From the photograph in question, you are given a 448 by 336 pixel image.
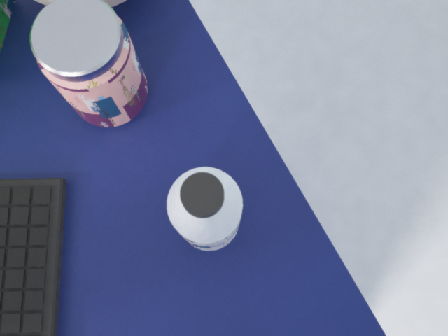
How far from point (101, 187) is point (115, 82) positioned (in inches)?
4.63

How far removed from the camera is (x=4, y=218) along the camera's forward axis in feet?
1.439

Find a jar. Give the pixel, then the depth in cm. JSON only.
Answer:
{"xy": [89, 60], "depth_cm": 36.3}

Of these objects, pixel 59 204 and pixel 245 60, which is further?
pixel 245 60

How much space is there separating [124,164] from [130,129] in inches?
1.44

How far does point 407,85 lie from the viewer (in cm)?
118.9

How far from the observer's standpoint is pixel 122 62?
0.383 metres

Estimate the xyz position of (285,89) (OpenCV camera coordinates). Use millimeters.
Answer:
(153, -195, 1187)

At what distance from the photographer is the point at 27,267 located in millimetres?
431

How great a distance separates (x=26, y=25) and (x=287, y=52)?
2.661 ft

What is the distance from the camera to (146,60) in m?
0.494

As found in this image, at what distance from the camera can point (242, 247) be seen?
448 millimetres

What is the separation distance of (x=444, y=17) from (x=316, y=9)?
1.083 feet

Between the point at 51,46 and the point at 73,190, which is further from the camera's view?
the point at 73,190

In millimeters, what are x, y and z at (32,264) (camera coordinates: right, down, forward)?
(-173, 88, 429)

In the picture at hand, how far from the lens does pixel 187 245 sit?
1.473 ft

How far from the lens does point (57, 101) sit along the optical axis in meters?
0.484

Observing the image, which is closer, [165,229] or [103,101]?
[103,101]
